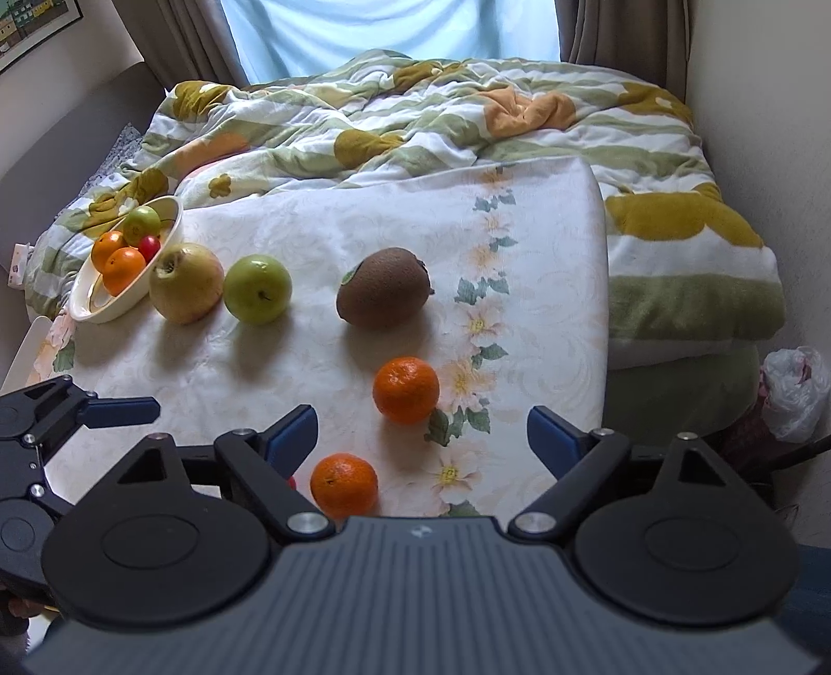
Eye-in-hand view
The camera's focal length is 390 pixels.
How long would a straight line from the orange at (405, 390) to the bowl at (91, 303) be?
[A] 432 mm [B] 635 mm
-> [A]
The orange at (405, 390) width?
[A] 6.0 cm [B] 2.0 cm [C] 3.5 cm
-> [C]
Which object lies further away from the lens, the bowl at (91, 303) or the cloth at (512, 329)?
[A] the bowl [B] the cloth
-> [A]
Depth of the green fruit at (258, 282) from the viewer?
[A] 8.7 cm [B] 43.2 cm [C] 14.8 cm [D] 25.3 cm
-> [D]
